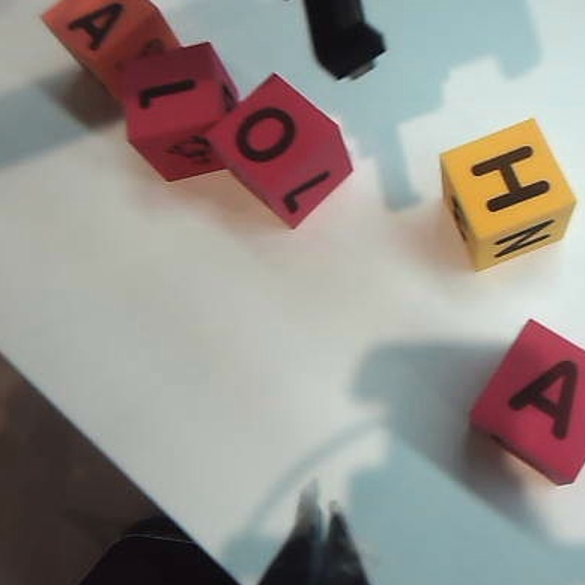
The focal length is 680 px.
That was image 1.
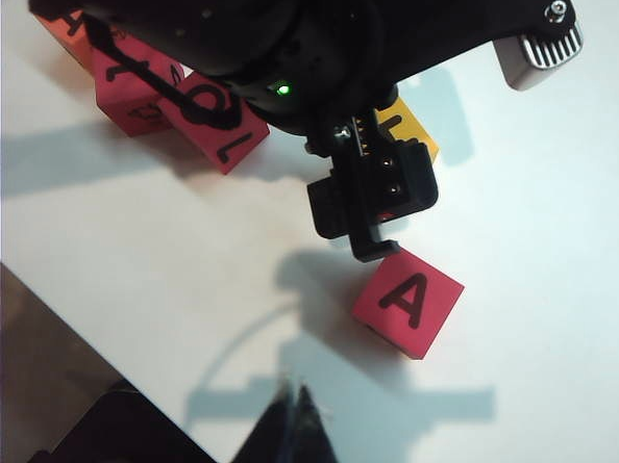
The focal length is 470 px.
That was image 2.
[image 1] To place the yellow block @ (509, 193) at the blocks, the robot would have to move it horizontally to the left in the image.
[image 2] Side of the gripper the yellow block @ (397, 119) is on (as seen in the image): right
